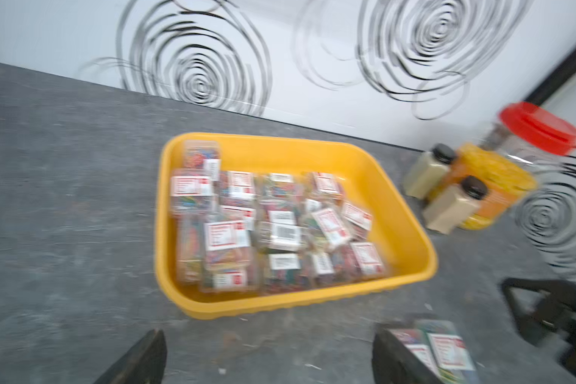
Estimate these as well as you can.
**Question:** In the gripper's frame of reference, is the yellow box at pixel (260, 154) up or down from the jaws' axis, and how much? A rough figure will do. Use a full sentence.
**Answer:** The TCP, moving up or down in the end effector's frame to center on the yellow box at pixel (260, 154), needs to go 5 cm down.

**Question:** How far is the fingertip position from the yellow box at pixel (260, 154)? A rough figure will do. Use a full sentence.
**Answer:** The gap from the gripper tips to the yellow box at pixel (260, 154) is around 35 cm.

